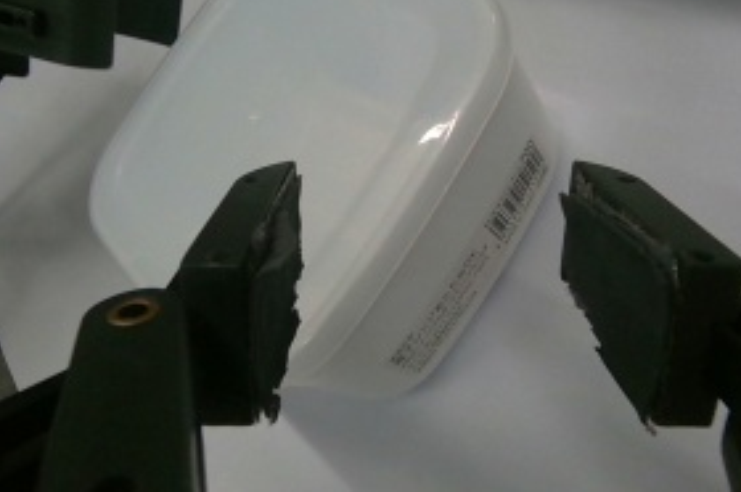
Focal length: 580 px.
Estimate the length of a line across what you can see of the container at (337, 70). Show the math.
True size ≈ 12.9 cm
Edge pixels: (175, 48), (501, 265)
Apparent size = √((501 - 175)² + (265 - 48)²) = 392 px
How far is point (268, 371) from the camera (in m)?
0.08
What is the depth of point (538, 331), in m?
0.16
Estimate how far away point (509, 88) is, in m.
0.14
